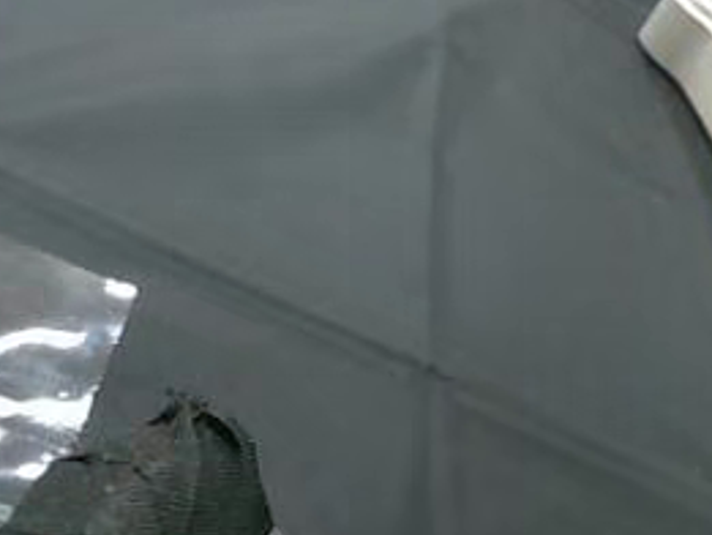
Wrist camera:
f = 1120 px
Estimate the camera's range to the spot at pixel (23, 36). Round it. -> 12 inches
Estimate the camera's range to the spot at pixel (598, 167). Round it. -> 18 inches
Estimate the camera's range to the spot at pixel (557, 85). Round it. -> 19 inches
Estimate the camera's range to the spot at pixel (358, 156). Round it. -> 14 inches
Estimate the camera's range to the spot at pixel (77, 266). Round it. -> 10 inches
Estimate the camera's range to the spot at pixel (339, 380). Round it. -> 10 inches
